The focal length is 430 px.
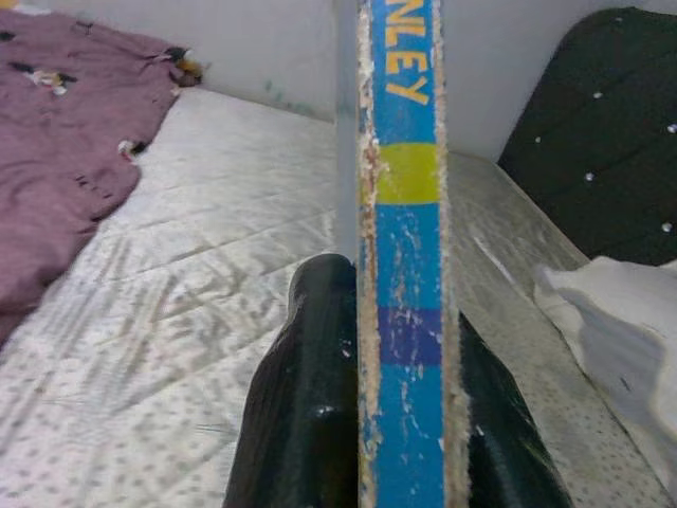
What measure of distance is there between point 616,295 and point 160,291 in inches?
29.05

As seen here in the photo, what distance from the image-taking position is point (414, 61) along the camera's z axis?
2.40 inches

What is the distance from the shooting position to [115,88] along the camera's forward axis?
104.5 cm

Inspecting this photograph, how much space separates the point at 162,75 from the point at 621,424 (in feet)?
4.249

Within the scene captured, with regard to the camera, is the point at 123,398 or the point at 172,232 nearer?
the point at 123,398

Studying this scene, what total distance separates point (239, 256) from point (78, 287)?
232 mm

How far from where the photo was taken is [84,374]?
1.532ft

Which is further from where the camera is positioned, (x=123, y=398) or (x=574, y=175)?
(x=574, y=175)

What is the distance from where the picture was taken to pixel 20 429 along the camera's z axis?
40.7 centimetres

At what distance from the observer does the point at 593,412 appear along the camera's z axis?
2.186ft

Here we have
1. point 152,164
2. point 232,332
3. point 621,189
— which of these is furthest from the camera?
point 621,189

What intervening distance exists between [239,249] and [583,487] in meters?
0.592

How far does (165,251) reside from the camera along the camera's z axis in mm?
666

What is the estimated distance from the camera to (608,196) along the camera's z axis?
1081mm

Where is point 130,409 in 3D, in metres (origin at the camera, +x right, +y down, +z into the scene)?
(-0.222, 0.166, 0.451)

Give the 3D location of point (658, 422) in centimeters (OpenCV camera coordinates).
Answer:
(43.5, 23.5, 59.1)

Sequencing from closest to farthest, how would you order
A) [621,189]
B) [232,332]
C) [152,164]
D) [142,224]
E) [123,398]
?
[123,398]
[232,332]
[142,224]
[152,164]
[621,189]

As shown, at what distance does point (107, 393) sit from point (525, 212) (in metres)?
1.155

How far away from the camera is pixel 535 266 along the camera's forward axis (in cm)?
100.6

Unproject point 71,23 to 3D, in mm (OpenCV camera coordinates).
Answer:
(-724, -610, 1154)

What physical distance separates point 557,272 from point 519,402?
0.876 m

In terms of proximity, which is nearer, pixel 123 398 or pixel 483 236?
pixel 123 398

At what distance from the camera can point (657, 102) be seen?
1.001m
